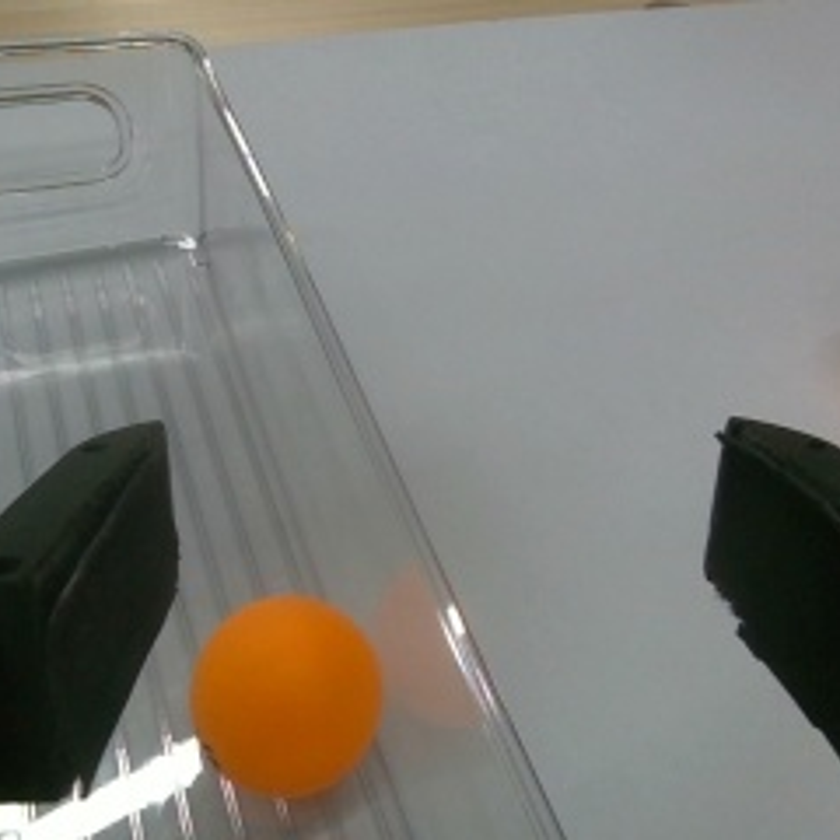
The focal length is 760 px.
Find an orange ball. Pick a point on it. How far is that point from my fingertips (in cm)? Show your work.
Where the fingertips would meet: pixel (432, 471), depth ~ 11.4 cm
Orange ball: pixel (288, 680), depth ~ 14.7 cm
Ahead = object depth - fingertip depth = 14.7 - 11.4 = 3.3 cm
Right of the fingertips ~ -2.5 cm
Down from the fingertips ~ 4.3 cm
Total distance = sqrt(ahead**2 + right**2 + down**2) = sqrt(3.3**2 + (-2.5)**2 + 4.3**2) = 6.0 cm
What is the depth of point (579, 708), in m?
0.191
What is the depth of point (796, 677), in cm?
7.9
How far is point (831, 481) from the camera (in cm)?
7.6
